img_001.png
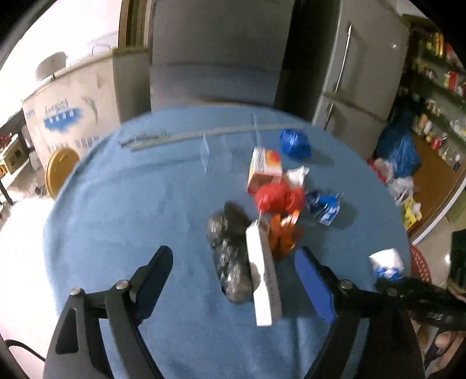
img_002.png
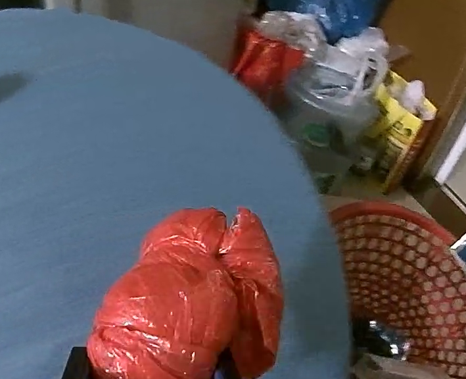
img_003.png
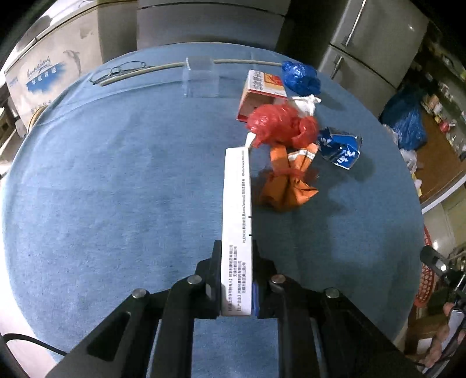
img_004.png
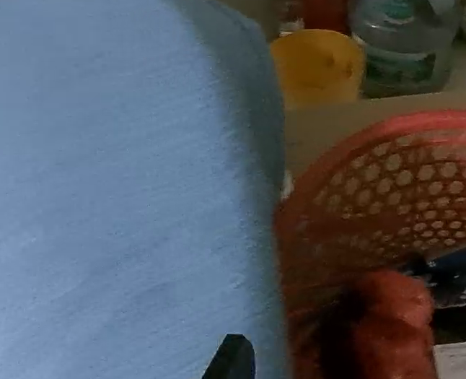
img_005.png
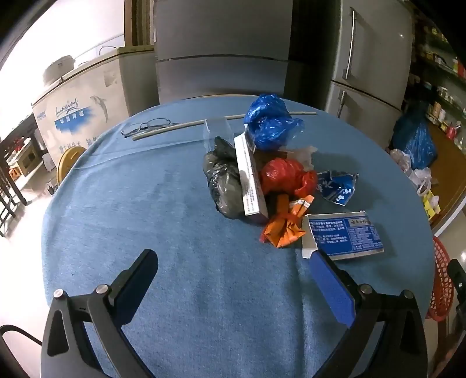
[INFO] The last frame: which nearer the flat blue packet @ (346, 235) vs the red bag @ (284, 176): flat blue packet
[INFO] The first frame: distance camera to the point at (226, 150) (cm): 45.2
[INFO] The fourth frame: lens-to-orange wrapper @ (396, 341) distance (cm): 22.4
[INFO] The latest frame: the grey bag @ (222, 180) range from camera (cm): 21.5
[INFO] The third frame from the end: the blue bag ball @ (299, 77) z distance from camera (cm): 24.9
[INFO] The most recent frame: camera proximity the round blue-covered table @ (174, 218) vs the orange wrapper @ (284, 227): orange wrapper
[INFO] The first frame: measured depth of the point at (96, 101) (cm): 73.6
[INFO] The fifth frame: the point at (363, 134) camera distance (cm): 50.3
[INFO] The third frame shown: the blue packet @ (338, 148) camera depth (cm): 19.1
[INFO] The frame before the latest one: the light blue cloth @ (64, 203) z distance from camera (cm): 21.5
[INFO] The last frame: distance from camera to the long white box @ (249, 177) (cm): 21.2
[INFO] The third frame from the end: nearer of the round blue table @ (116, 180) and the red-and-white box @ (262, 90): round blue table
